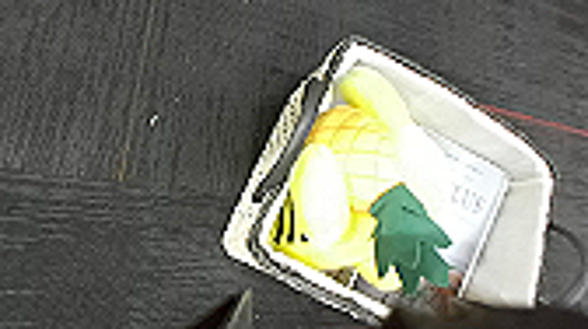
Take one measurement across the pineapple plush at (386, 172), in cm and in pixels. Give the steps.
Real size: about 18.4 cm
Edges: (356, 269), (406, 112)
Size in the image = sqrt((406 - 356)^2 + (269 - 112)^2) = 165 px
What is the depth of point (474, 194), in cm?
48.1
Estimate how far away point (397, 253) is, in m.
0.24
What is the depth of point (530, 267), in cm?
41.4
